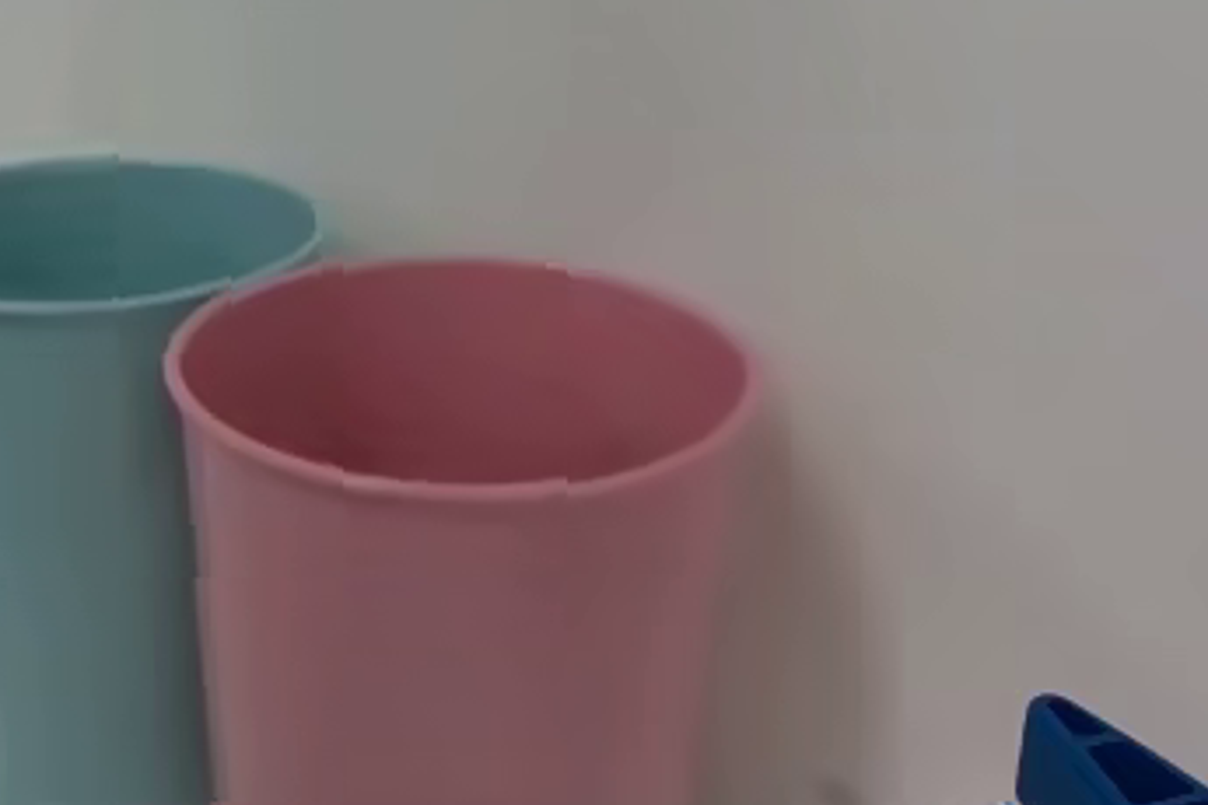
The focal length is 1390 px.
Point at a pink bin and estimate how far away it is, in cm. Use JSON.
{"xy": [460, 600], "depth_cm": 33.3}
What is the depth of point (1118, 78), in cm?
34.9
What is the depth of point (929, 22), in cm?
37.6
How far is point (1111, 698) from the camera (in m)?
0.398
